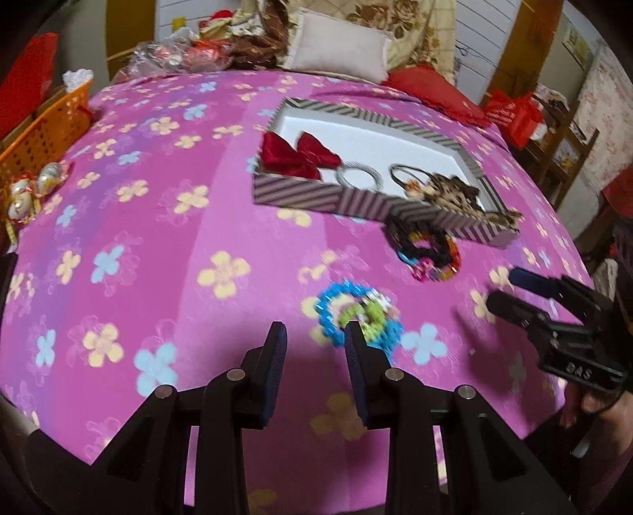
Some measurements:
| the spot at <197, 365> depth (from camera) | 136 millimeters |
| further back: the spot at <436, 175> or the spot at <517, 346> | The spot at <436, 175> |
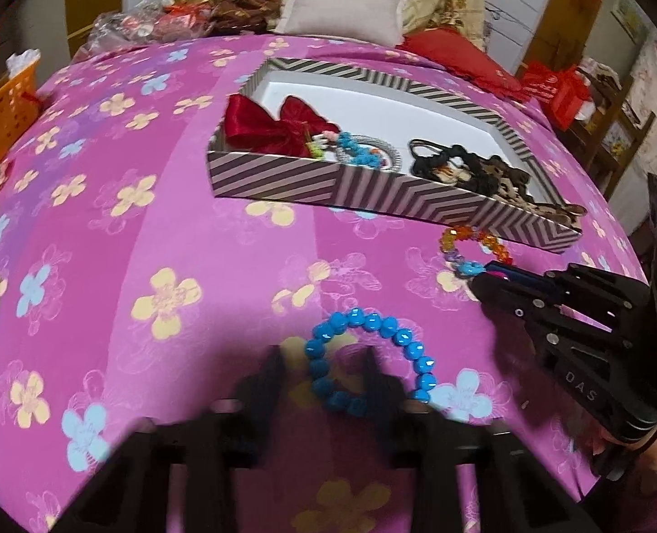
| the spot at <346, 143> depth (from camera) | 205 millimeters |
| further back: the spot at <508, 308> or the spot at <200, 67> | The spot at <200, 67> |
